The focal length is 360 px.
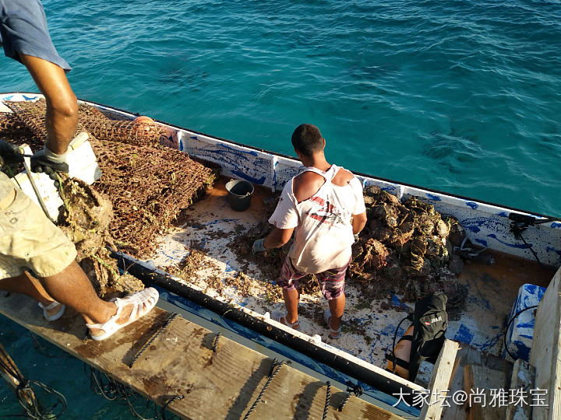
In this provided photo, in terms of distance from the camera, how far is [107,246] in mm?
4023

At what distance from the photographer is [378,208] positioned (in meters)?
4.63

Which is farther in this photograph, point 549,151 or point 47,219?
point 549,151

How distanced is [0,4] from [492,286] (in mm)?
5233

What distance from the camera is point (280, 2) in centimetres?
1622

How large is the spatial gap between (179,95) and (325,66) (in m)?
4.90

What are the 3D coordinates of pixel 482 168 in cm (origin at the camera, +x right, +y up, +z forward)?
(461, 95, 824)

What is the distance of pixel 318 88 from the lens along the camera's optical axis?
1113 centimetres

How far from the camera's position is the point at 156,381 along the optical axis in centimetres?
245

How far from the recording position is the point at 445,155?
863 centimetres

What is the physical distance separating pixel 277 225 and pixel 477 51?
39.0 ft

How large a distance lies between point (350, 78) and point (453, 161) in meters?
4.61

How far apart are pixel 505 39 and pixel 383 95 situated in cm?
503

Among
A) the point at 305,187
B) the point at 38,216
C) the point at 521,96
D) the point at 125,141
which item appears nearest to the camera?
the point at 38,216

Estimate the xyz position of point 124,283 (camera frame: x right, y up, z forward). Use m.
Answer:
(-1.39, -0.65, 3.21)

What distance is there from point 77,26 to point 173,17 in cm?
427

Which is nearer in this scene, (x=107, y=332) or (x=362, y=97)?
(x=107, y=332)

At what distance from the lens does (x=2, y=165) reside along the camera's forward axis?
9.07ft

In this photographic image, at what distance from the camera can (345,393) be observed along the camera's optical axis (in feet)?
7.78

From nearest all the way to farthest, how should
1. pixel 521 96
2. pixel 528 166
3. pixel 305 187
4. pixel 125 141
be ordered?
pixel 305 187, pixel 125 141, pixel 528 166, pixel 521 96

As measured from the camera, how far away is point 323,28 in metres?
14.0

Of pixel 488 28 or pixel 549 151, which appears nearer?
pixel 549 151

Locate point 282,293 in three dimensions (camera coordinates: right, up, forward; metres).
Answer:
(0.02, -1.01, 4.38)
